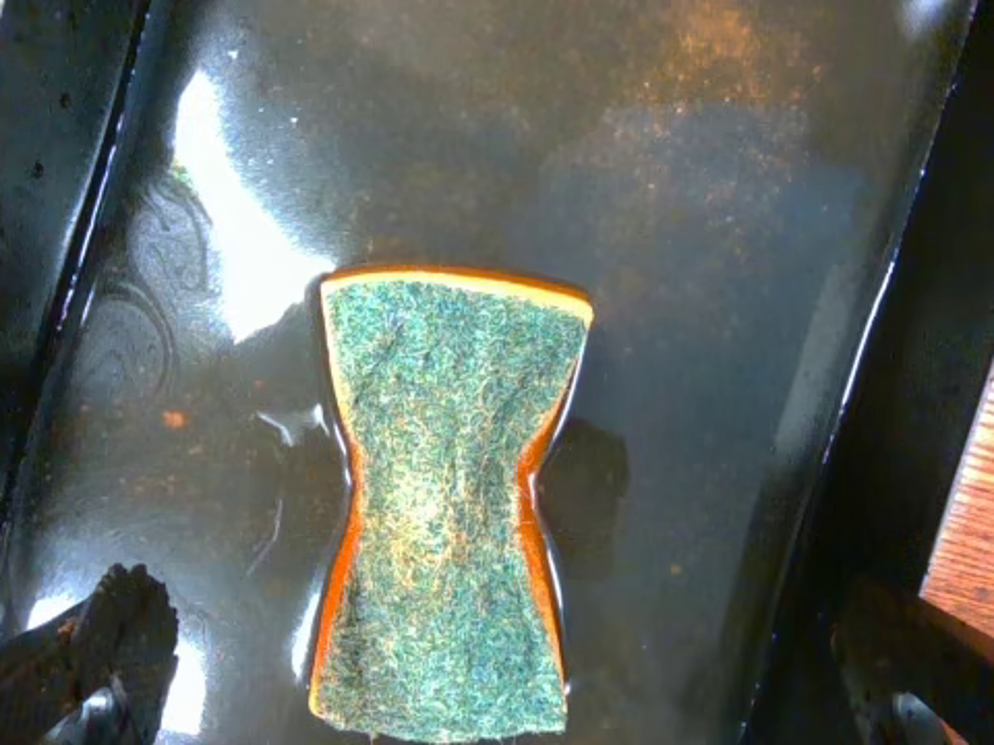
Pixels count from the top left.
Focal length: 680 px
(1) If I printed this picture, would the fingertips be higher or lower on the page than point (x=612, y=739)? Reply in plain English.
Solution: The fingertips are higher in the picture.
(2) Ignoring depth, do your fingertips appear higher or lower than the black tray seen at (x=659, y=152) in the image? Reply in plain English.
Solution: In the image, the fingertips appear lower than the black tray seen at (x=659, y=152).
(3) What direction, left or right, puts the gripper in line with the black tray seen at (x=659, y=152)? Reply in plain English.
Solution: The answer is right.
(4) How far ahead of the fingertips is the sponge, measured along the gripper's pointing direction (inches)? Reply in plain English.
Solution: Around 1.8 inches to go.
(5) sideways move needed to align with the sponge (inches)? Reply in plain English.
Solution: Approximately 0.4 inches to the left.
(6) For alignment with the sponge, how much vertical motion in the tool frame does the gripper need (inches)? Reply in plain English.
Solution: A correction of 0.9 inches up.
